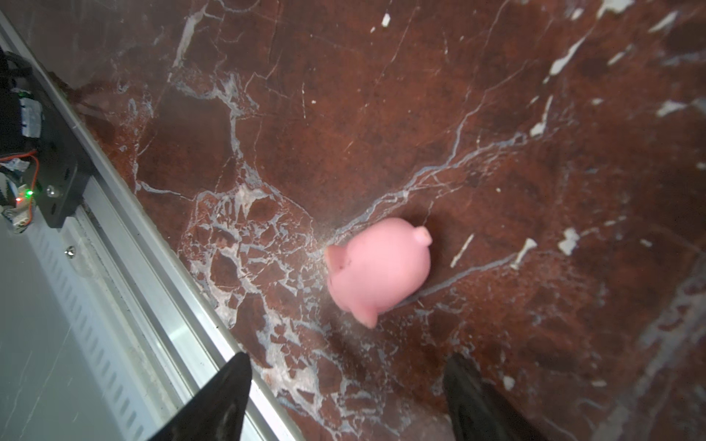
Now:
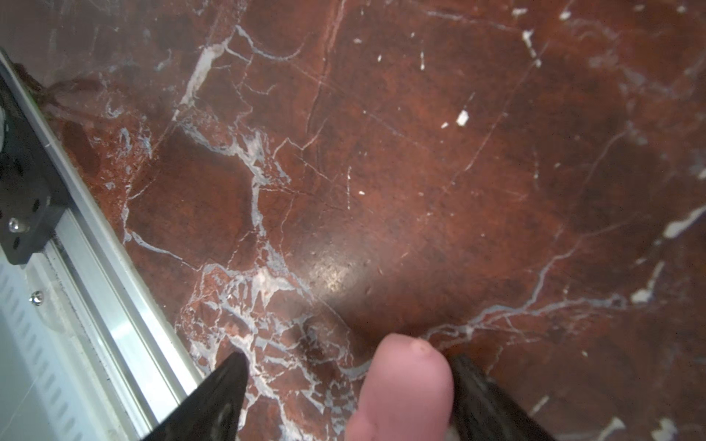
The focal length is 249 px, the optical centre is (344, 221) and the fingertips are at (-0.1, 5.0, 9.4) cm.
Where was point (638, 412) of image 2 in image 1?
[545, 229]
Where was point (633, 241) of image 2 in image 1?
[526, 85]
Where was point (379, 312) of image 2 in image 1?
[334, 197]
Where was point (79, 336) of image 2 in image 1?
[104, 278]
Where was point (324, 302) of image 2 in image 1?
[291, 200]
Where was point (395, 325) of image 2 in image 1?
[347, 205]
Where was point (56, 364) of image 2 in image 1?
[87, 306]
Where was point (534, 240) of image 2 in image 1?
[450, 104]
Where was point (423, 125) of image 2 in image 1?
[356, 34]
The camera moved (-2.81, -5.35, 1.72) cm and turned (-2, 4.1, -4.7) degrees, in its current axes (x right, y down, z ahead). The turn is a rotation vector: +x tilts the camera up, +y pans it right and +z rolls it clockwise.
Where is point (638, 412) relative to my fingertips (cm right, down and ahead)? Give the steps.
Match in image 1: (545, 229)
Lens distortion: small
Corrected for the turn = (545, 229) rotated by (2, -4.1, 4.7) degrees = (516, 235)
Parallax in y = 235 - 412 = -177 px
Pixels from centre = 235 - 221 = 14 px
Depth = (focal length * move down - pixels from centre * move ahead) / parallax = (249 * (-5.35) - 14 * 1.72) / (-177) = (-1332.15 - 24.08) / (-177) = -1356.23 / (-177) = 7.7 cm
Right of the camera ≈ 9.2 cm
Down from the camera ≈ 5.6 cm
From the fingertips = (right, down, depth) - fingertips = (9.2, 5.6, 7.7) - (-0.1, 5.0, 9.4) = (9.3, 0.6, -1.7) cm
Between the fingers? no
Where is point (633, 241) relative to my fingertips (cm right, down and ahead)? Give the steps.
Match in image 1: (526, 85)
Lens distortion: small
Corrected for the turn = (526, 85) rotated by (2, -4.1, 4.7) degrees = (513, 95)
Parallax in y = 95 - 241 = -146 px
Pixels from centre = 95 - 221 = -126 px
Depth = (focal length * move down - pixels from centre * move ahead) / parallax = (249 * (-5.35) - (-126) * 1.72) / (-146) = (-1332.15 - (-216.72)) / (-146) = -1115.43 / (-146) = 7.6 cm
Right of the camera = (x - centre x) * depth / focal length = (633 - 344) * 7.6 / 249 = 8.8 cm
Down from the camera = (y - centre y) * depth / focal length = (241 - 221) * 7.6 / 249 = 0.6 cm
From the fingertips = (right, down, depth) - fingertips = (8.8, 0.6, 7.6) - (-0.1, 5.0, 9.4) = (8.9, -4.4, -1.8) cm
Between the fingers? no
